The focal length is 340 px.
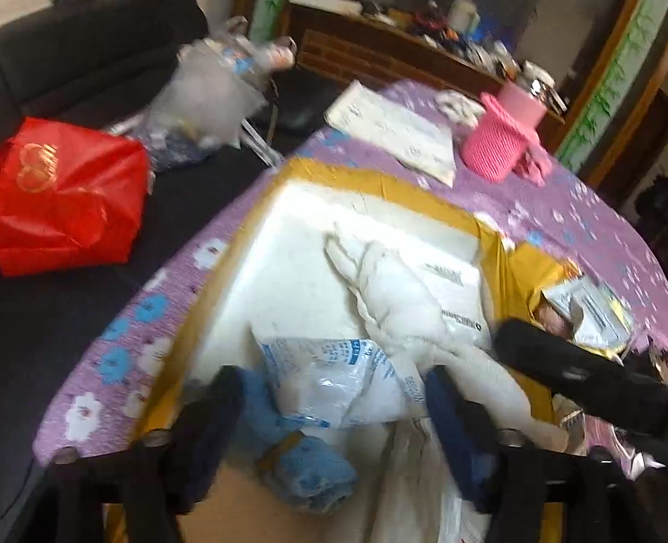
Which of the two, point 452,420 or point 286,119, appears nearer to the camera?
point 452,420

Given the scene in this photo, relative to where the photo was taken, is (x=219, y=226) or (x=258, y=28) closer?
(x=219, y=226)

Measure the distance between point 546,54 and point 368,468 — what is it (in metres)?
1.658

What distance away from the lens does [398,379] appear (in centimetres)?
14.4

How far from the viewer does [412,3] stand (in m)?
1.102

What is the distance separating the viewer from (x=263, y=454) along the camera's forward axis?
0.127 m

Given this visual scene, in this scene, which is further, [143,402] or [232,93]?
[232,93]

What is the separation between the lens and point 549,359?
5.80 inches

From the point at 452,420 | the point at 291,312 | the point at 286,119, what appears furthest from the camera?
the point at 286,119

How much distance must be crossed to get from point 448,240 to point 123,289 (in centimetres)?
56.2

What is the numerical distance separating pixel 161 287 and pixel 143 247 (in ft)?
1.688

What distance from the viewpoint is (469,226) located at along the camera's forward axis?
27.8cm

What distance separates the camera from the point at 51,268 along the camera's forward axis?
494 millimetres

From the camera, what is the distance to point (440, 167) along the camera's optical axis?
1.356 feet

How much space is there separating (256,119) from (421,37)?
73.7 cm

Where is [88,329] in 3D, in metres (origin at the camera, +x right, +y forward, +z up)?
(-0.433, 0.473, -0.098)

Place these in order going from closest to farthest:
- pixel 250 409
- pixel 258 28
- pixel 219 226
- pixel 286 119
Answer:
pixel 250 409 < pixel 219 226 < pixel 286 119 < pixel 258 28

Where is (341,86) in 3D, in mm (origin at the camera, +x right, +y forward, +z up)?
(30, 1272, 781)

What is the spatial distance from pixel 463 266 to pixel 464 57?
1181 mm

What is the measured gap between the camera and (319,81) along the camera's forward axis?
1235 mm

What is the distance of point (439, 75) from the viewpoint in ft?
3.597

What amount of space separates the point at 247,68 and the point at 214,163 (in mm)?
381

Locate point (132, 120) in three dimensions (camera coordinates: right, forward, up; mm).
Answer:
(-595, 797, 451)
